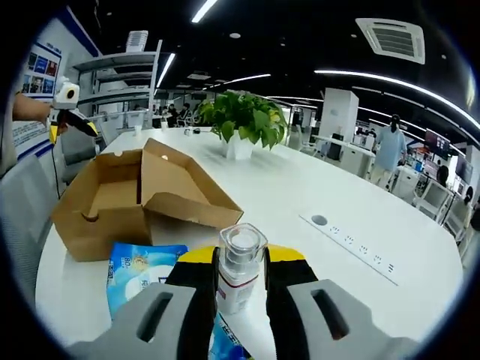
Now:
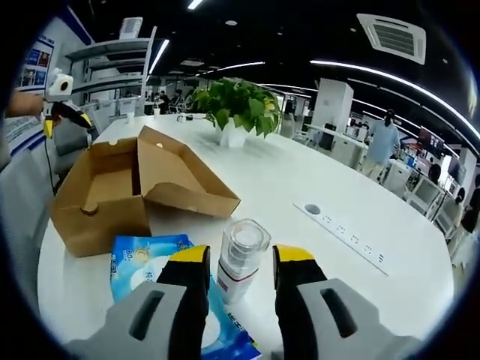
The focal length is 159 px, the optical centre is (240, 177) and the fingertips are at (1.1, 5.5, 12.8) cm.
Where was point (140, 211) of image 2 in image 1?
[140, 220]
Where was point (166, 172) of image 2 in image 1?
[170, 183]
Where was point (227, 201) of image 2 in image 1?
[229, 213]
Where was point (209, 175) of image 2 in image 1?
[213, 187]
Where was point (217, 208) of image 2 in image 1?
[218, 220]
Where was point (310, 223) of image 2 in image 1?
[316, 234]
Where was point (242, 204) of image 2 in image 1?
[245, 216]
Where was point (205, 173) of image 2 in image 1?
[209, 185]
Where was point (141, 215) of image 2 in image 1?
[141, 224]
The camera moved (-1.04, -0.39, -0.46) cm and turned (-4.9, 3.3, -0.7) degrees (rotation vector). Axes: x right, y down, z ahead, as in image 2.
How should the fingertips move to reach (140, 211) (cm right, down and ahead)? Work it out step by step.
In image 1: (140, 220)
Lens distortion: too large to triangulate
Depth by eye ≈ 16.4 cm
Right of the camera ≈ -12.4 cm
Down from the camera ≈ 4.2 cm
Offset = (right, down, depth) − fingertips = (-12.4, 4.2, 16.4) − (1.1, 5.5, 12.8) = (-13.5, -1.3, 3.6) cm
Between the fingers? no
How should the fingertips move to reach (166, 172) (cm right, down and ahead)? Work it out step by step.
In image 1: (170, 183)
Lens distortion: small
Corrected for the turn = (170, 183) rotated by (4.9, -3.3, 0.7) degrees = (159, 168)
Parallax in x = 159 − 166 = -7 px, too small to triangulate
Depth by eye ≈ 28.1 cm
Right of the camera ≈ -14.4 cm
Down from the camera ≈ -1.0 cm
Offset = (right, down, depth) − fingertips = (-14.4, -1.0, 28.1) − (1.1, 5.5, 12.8) = (-15.5, -6.5, 15.3) cm
Between the fingers? no
